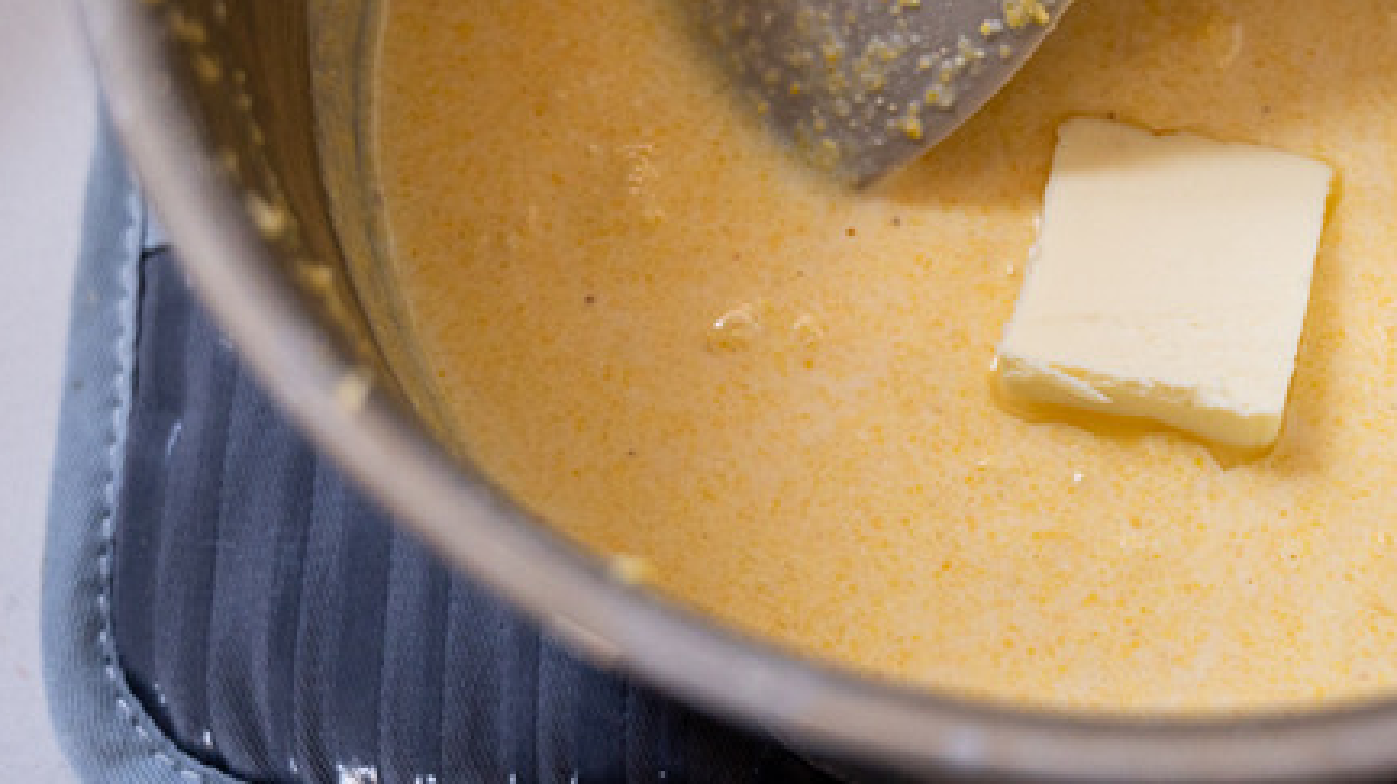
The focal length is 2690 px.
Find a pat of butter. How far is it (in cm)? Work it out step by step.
Position in the image: (1169, 282)
Edge pixels: (1069, 404), (1269, 150)
Span in pixels = √((1269 - 1069)² + (404 - 150)²) = 323 px
True span ≈ 3.5 cm
Distance = focal length · true span / span in pixels = 2690 · 3.5 / 323 = 29.1 cm
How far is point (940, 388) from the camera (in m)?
0.294
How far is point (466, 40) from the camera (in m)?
0.314
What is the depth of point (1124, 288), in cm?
29.0
